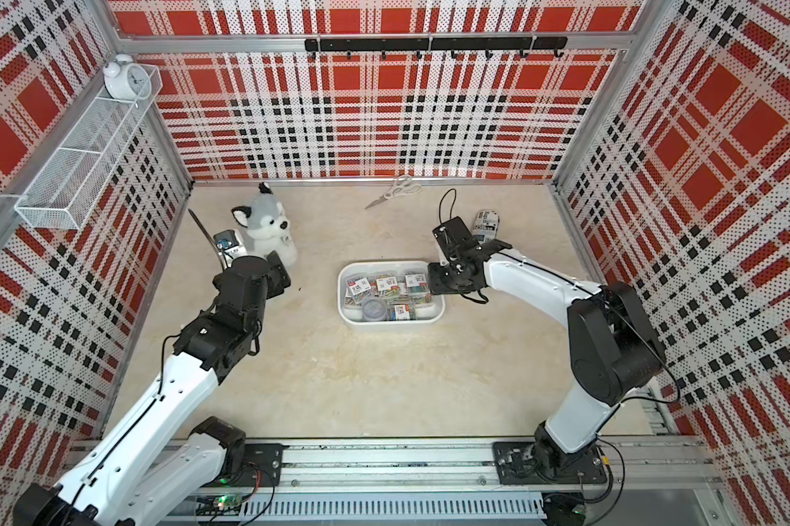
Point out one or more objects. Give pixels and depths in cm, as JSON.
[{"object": "white wire mesh shelf", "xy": [64, 195], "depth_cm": 69.5}, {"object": "white alarm clock", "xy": [124, 79], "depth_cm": 81.1}, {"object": "aluminium base rail", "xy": [390, 483], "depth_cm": 74.1}, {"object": "black hook rail", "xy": [416, 44], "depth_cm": 90.4}, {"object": "white handled scissors", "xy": [403, 184], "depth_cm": 122.6}]
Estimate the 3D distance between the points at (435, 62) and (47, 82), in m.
0.82
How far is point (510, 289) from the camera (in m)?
0.62
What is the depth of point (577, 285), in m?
0.53
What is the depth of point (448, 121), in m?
1.13
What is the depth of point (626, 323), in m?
0.51
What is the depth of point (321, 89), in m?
1.04
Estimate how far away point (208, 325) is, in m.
0.56
